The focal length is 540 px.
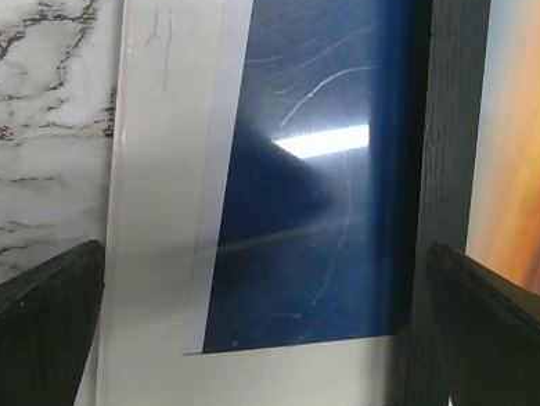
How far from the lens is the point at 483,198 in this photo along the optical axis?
19.7cm

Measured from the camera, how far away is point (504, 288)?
107 millimetres

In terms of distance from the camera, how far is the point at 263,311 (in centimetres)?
17.8

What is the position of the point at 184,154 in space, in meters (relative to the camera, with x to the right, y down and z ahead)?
(-0.024, -0.014, 0.153)

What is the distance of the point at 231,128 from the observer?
155 mm

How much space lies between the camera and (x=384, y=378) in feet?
0.68

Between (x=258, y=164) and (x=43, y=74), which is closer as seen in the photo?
(x=43, y=74)

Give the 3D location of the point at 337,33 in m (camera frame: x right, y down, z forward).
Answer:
(0.020, -0.050, 0.157)

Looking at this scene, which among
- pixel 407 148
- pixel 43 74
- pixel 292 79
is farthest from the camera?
pixel 407 148

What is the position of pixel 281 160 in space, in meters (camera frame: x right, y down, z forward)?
(0.004, -0.013, 0.164)

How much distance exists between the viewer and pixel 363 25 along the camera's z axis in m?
0.16

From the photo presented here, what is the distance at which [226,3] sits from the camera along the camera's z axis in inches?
5.67

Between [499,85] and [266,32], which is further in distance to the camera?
[499,85]

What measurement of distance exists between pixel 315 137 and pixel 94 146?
64mm

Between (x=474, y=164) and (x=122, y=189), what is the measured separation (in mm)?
117

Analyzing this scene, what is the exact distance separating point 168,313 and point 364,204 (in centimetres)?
7.2

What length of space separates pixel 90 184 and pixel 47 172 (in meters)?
0.01

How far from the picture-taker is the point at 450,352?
0.13 m

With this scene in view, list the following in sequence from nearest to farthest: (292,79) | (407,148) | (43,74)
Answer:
1. (43,74)
2. (292,79)
3. (407,148)

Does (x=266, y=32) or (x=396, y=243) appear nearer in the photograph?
(x=266, y=32)

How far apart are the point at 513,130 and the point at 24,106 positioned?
160 millimetres

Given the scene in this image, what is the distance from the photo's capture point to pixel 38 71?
13.4 centimetres
